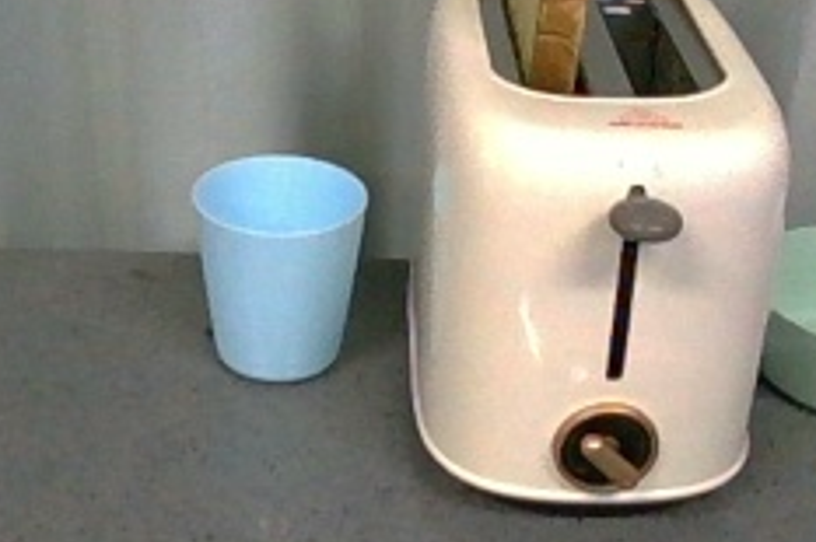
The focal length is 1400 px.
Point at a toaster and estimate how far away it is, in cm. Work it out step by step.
Location: (593, 267)
Edge pixels: (426, 223), (775, 248)
Size in pixels = sqrt((775 - 426)^2 + (248 - 223)^2) = 350 px
True size: about 12.6 cm
Depth = focal length * true size / size in pixels = 1400 * 12.6 / 350 = 50.4 cm
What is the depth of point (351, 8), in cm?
70.6
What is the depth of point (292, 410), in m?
0.62
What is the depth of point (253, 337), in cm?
62.5
